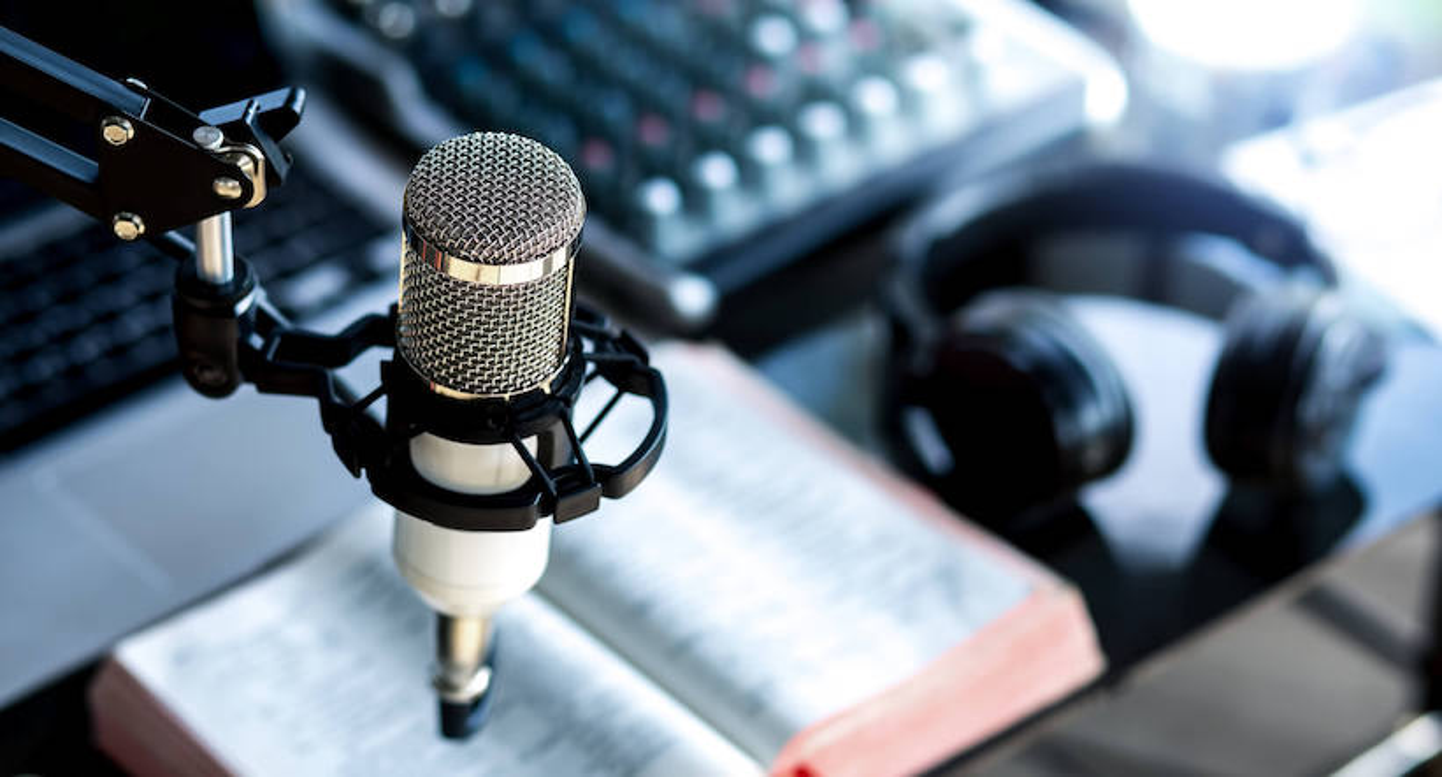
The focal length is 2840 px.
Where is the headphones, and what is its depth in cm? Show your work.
Position in the image: (1061, 385)
Edge pixels: (893, 343), (1374, 333)
Apparent size = sqrt((1374 - 893)**2 + (343 - 333)**2) = 481 px
Real size ~ 18.8 cm
Depth = focal length * real size / apparent size = 2840 * 18.8 / 481 = 111.0 cm
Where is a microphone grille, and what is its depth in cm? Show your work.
Position in the image: (489, 266)
Edge pixels: (471, 396), (499, 136)
Apparent size = sqrt((499 - 471)**2 + (396 - 136)**2) = 262 px
Real size ~ 7.1 cm
Depth = focal length * real size / apparent size = 2840 * 7.1 / 262 = 77.0 cm
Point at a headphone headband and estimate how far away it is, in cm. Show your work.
Position in the image: (1086, 203)
Edge pixels: (900, 241), (1290, 217)
Apparent size = sqrt((1290 - 900)**2 + (241 - 217)**2) = 391 px
Real size ~ 16.8 cm
Depth = focal length * real size / apparent size = 2840 * 16.8 / 391 = 122.0 cm
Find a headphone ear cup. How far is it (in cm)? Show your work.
Position in the image: (1014, 406)
Edge pixels: (903, 457), (1110, 363)
Apparent size = sqrt((1110 - 903)**2 + (457 - 363)**2) = 227 px
Real size ~ 8.7 cm
Depth = focal length * real size / apparent size = 2840 * 8.7 / 227 = 108.8 cm
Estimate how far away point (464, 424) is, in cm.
79.6
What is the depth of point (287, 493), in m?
1.101
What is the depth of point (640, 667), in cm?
98.1
